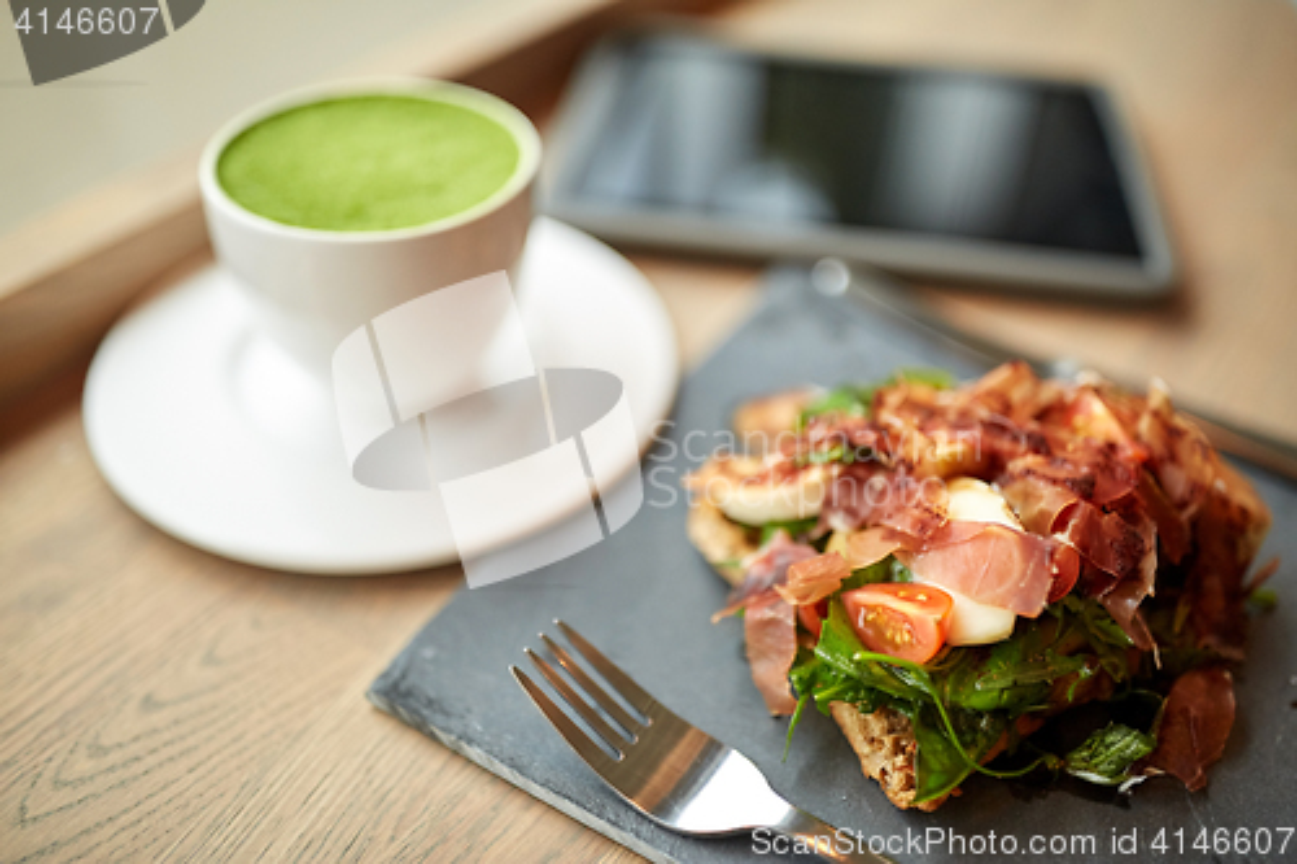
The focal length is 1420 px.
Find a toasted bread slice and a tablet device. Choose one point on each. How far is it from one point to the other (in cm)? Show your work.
Toasted bread slice: at (885, 751), depth ~ 30.2 cm
Tablet device: at (854, 167), depth ~ 51.2 cm
Offset across the image ~ 16.5 cm
Depth offset = 51.2 - 30.2 = 21.0 cm
Distance = sqrt(offset across the image**2 + depth offset**2) = sqrt(16.5**2 + 21.0**2) = 26.7 cm
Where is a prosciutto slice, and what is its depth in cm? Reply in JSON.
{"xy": [997, 566], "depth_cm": 29.6}
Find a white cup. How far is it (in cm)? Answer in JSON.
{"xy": [367, 260], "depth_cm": 33.5}
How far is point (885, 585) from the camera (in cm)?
30.6
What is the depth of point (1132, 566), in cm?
30.8
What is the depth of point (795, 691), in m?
0.31
